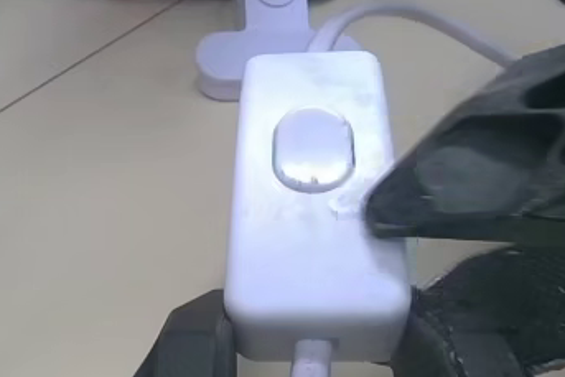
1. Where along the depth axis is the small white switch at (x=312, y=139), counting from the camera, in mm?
Roughly 99 mm.
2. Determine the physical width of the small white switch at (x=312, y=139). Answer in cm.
It's about 1.2 cm across.
